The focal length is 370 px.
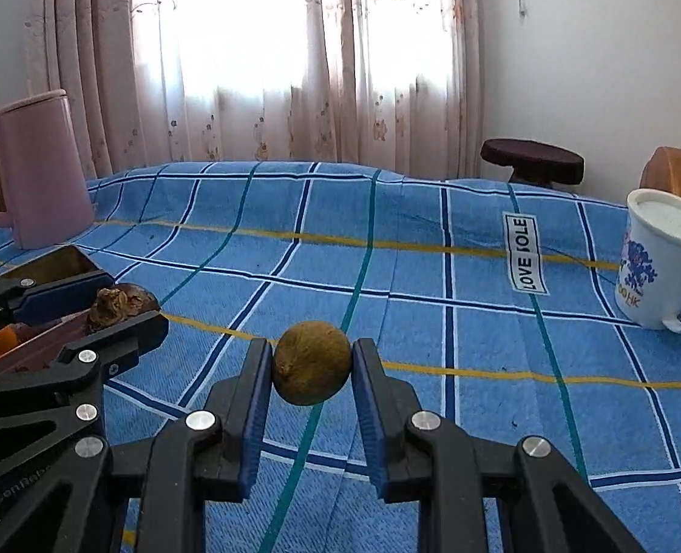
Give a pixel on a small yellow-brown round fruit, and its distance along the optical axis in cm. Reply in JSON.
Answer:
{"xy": [312, 370], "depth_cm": 11.0}

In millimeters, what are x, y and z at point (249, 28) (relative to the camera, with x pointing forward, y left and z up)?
(1057, 303, 862)

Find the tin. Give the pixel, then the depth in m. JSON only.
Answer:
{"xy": [56, 268], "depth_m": 0.289}

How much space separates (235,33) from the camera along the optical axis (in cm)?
103.6

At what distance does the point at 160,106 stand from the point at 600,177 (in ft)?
7.65

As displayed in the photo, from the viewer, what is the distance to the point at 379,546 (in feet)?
0.43

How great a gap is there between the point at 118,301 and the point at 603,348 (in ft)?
1.03

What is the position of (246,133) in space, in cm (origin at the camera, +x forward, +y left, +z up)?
(123.3, 33.1, 51.3)

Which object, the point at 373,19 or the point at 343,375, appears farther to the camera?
the point at 373,19

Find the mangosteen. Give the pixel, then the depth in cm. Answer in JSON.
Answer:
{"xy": [122, 306], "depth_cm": 14.7}

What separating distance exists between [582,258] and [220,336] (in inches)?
13.33

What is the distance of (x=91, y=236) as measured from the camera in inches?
16.65

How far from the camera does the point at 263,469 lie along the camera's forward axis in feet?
0.55

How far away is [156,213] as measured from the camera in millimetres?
444

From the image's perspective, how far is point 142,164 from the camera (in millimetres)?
988

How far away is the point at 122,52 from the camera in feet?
2.64

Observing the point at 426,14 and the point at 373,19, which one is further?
the point at 426,14

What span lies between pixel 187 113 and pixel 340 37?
2.354 feet

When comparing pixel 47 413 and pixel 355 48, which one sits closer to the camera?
pixel 47 413

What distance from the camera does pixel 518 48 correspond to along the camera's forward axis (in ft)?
6.11
